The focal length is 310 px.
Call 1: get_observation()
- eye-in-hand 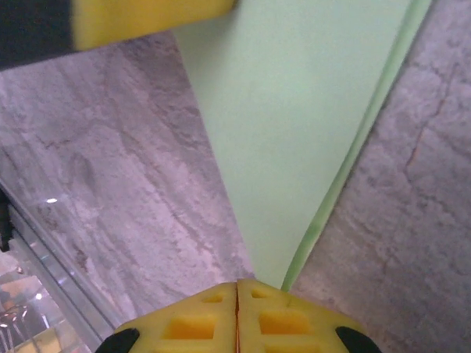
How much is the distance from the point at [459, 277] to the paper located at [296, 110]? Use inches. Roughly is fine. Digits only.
2
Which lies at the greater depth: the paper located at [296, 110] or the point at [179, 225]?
point at [179, 225]
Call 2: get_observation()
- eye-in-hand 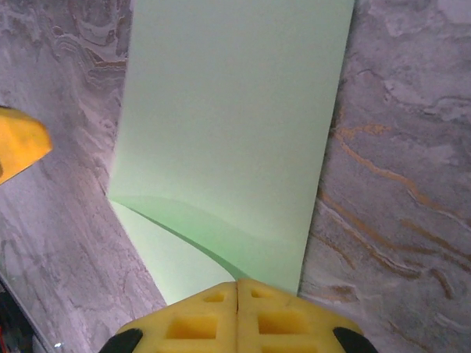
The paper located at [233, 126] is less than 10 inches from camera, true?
Yes.
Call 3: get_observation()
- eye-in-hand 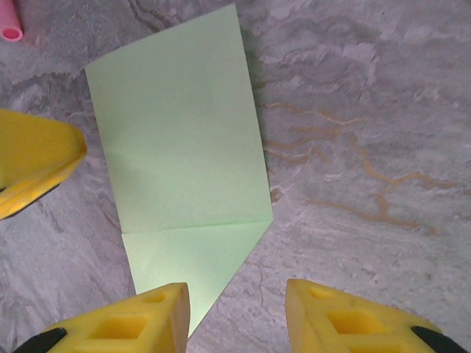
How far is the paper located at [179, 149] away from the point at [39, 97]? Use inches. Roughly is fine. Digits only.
9
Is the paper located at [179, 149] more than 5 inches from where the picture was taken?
Yes.
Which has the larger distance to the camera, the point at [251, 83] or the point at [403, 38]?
point at [251, 83]
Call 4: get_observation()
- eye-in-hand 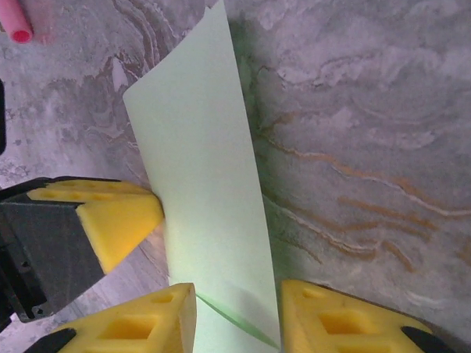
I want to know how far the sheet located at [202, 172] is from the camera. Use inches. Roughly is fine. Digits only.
5
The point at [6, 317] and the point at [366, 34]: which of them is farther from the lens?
point at [6, 317]
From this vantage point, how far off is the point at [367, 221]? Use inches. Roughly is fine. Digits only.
3
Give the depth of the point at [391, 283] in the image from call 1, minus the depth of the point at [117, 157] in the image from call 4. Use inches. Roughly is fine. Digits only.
-5
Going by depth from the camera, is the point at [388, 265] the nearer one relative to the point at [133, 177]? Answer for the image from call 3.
Yes.
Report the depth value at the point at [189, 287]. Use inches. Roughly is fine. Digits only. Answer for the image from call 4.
3
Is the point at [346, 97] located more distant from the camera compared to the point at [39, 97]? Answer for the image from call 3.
No.
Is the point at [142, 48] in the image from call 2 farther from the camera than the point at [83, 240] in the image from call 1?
No.
